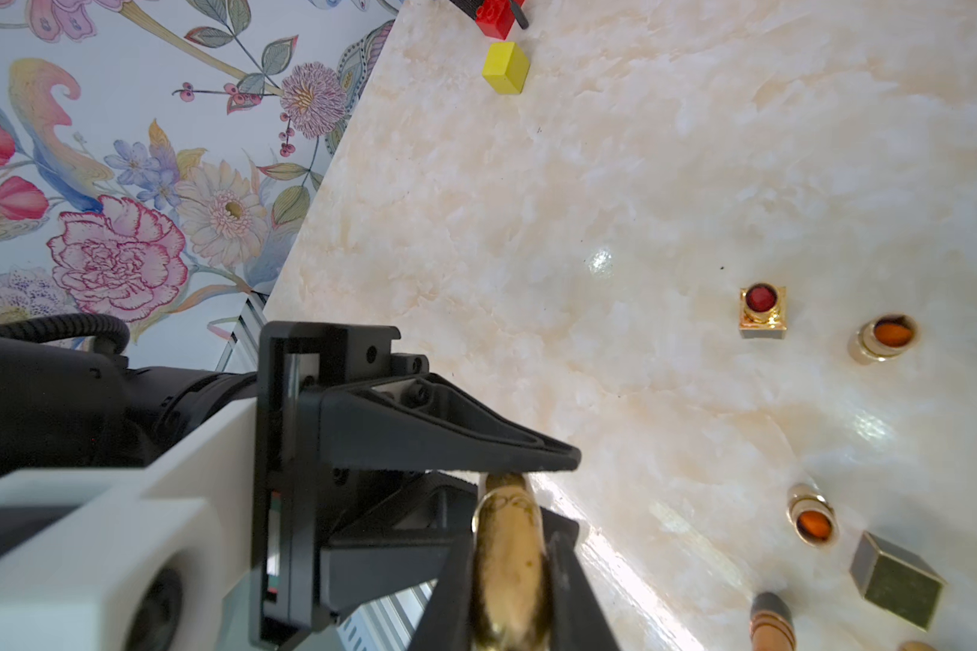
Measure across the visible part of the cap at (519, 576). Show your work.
Physical size ≈ 1.5 cm
Endpoints: (473, 579), (548, 575)
Size in the image = √((548 − 473)² + (579 − 575)²) = 75 px
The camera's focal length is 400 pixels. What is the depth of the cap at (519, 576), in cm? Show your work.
Distance = focal length × physical size / size in the image = 400 × 1.5 / 75 = 8.0 cm
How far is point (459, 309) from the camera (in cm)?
38.9
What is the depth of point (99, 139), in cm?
43.9
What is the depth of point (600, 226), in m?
0.321
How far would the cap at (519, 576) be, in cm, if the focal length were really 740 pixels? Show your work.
Distance = focal length × physical size / size in the image = 740 × 1.5 / 75 = 14.8 cm
